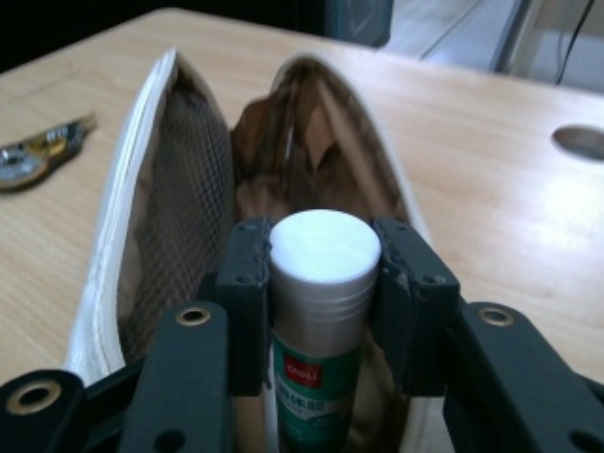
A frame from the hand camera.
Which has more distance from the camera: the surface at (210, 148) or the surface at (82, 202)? The surface at (82, 202).
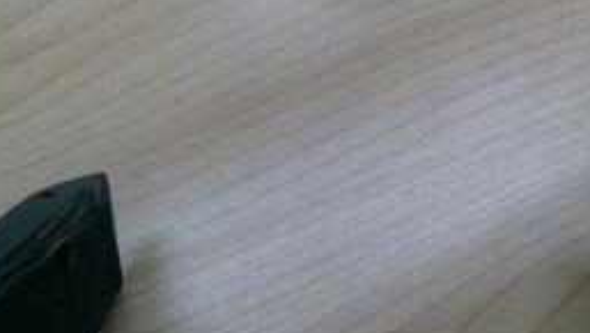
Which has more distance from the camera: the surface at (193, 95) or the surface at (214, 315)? The surface at (193, 95).
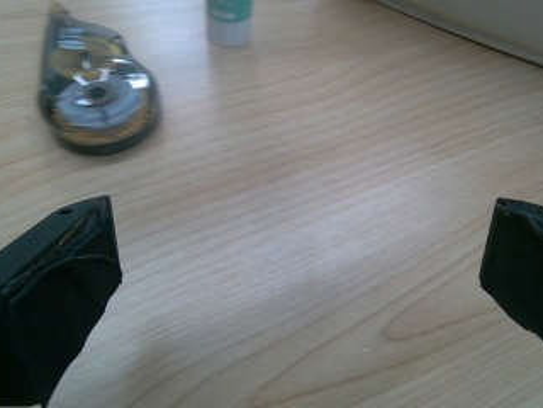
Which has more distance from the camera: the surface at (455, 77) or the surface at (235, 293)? The surface at (455, 77).
